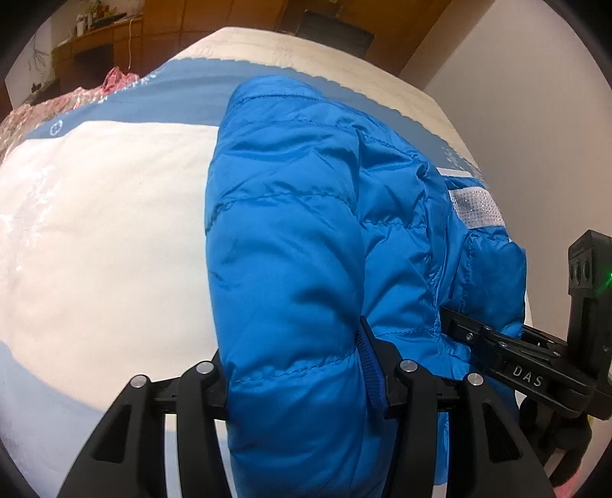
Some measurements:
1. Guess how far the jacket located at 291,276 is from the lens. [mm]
85 mm
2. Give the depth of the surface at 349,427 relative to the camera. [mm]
78 mm
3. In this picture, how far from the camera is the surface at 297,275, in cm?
8.6 cm
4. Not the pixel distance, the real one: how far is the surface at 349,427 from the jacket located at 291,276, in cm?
6.8 cm
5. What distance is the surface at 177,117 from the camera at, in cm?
24.9 cm
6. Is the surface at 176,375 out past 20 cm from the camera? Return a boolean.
False
